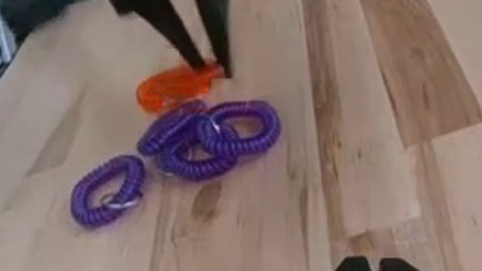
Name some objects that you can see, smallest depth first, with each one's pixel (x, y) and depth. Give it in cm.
purple spiral coil: [213, 133], 34.9 cm
purple spiral coil: [129, 195], 35.1 cm
purple spiral coil: [174, 159], 35.2 cm
purple spiral coil: [172, 126], 36.5 cm

